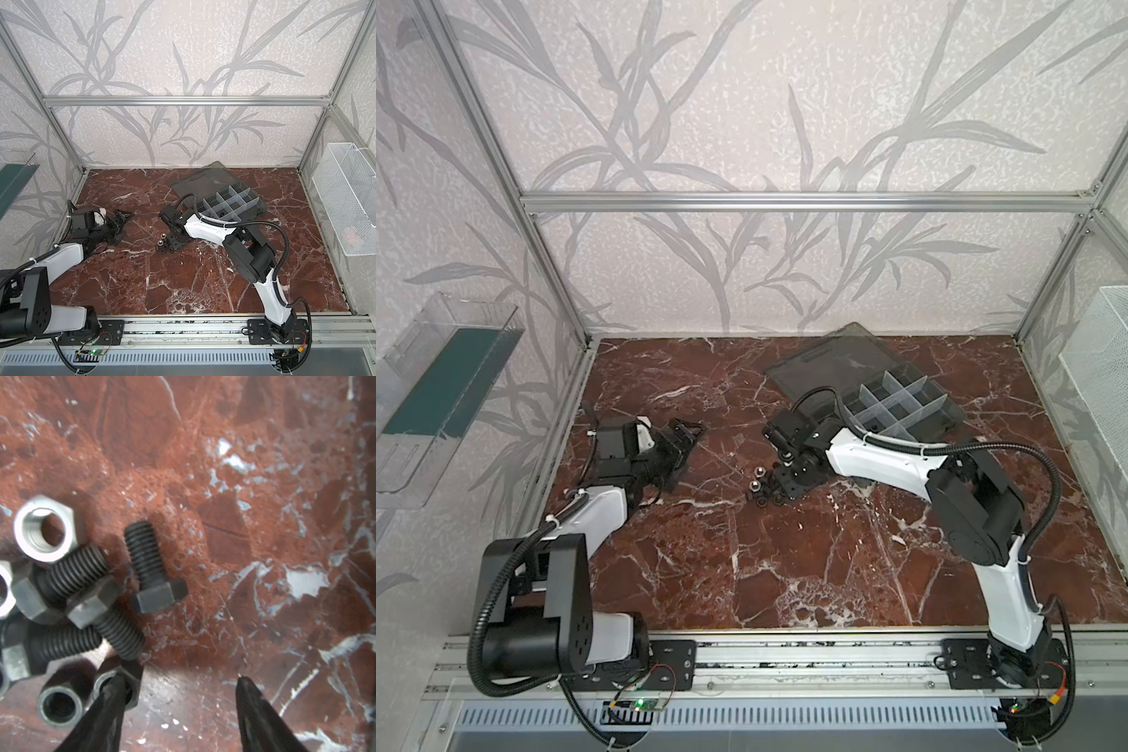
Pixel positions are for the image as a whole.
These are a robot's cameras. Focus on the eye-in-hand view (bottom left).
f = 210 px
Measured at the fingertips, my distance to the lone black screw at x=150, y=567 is 2.0 in.
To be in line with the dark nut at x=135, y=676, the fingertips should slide 0.7 in left.
